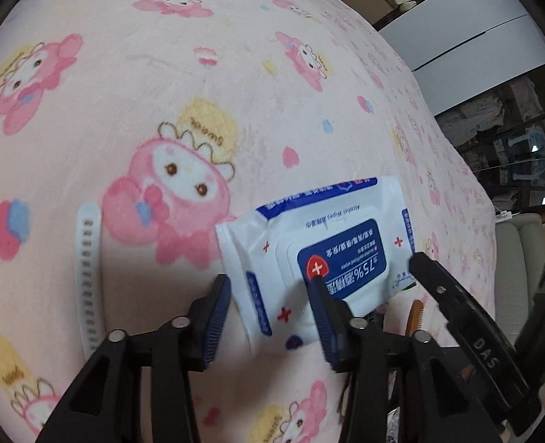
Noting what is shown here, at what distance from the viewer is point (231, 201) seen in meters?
0.126

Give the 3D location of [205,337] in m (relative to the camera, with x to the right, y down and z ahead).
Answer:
(-0.024, 0.041, 0.069)

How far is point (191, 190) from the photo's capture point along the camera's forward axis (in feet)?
0.372

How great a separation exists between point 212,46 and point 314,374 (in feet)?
0.926

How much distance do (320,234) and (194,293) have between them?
8.3cm

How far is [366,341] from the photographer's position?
0.062 meters

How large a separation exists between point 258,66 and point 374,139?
0.578ft

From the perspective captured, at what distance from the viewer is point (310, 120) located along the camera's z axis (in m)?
0.187

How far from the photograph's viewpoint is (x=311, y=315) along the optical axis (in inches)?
5.14

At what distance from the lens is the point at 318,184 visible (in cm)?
17.6

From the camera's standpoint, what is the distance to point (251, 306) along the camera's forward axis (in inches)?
4.78

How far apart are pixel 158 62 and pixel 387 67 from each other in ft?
2.189

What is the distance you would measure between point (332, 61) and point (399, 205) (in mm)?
233

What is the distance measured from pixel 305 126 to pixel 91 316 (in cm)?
20.4

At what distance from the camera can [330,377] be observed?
15.1 cm

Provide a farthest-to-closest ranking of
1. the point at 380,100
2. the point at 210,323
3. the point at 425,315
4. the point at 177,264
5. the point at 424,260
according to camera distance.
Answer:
the point at 380,100 → the point at 425,315 → the point at 424,260 → the point at 177,264 → the point at 210,323

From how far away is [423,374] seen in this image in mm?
43

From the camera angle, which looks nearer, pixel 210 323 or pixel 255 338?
pixel 210 323

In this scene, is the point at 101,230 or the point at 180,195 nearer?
the point at 101,230

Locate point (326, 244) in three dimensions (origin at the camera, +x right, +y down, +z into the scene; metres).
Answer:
(0.034, 0.014, 0.138)

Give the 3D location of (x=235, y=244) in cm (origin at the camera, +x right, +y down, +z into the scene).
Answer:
(-2.1, 1.3, 12.1)

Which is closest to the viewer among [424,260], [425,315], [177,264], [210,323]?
[210,323]

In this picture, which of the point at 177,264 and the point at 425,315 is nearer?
the point at 177,264
